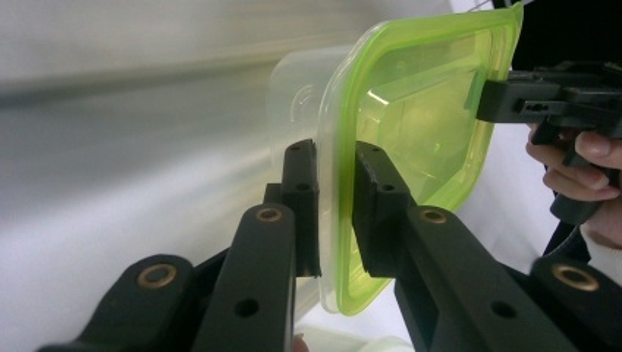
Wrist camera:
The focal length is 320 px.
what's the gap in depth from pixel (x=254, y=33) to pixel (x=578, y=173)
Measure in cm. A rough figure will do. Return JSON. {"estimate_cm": 4}
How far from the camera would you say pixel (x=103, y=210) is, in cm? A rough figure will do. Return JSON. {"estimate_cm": 12}
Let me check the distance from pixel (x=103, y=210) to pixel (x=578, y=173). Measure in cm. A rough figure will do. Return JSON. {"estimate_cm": 27}
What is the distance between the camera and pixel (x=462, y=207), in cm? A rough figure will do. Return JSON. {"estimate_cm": 31}
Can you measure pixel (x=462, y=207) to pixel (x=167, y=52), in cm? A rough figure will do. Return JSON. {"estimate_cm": 28}
